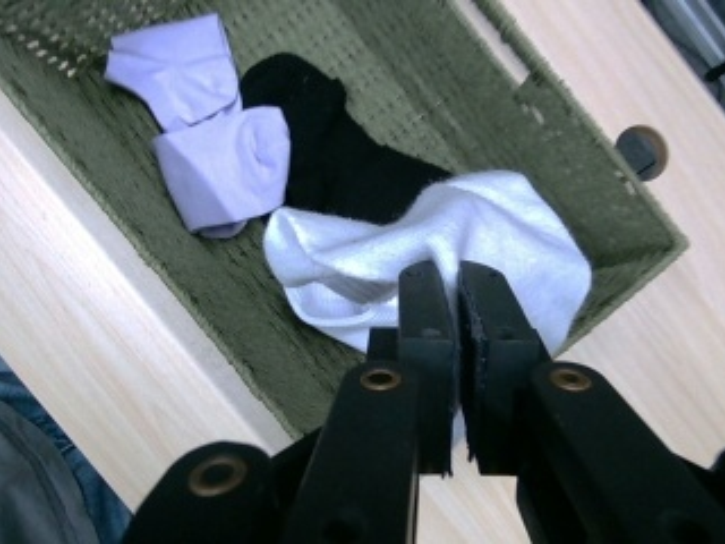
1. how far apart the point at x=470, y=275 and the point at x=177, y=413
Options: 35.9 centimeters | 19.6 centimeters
35.9 centimeters
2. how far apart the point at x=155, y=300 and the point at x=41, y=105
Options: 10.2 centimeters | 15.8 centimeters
15.8 centimeters
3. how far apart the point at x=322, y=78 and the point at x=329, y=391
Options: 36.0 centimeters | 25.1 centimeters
25.1 centimeters
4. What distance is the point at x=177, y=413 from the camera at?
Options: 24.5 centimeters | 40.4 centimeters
40.4 centimeters
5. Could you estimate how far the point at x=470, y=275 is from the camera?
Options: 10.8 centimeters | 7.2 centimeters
10.8 centimeters
